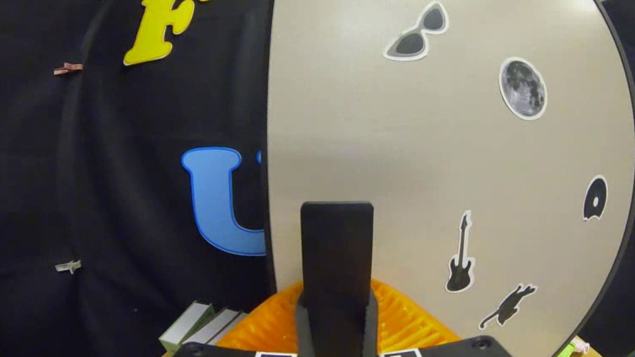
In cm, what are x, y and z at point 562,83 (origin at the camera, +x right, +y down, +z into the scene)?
(17.8, -7.7, 13.0)

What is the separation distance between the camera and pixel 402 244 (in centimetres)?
14.6

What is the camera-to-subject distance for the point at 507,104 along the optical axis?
13.6 centimetres

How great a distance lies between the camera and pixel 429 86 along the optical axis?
138 millimetres

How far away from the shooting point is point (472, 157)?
0.459ft

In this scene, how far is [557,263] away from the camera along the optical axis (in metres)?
0.143

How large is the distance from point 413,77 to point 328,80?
47 mm

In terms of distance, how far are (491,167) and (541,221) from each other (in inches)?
2.54

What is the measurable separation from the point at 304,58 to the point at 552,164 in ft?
0.586

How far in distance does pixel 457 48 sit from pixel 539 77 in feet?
0.224

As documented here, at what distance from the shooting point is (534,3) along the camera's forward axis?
0.403 ft

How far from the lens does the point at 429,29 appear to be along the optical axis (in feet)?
0.440

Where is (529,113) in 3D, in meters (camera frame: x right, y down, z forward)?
(0.135, -0.046, 0.135)

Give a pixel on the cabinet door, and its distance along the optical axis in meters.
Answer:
(432, 135), 0.140 meters

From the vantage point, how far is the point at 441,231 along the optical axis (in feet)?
0.473
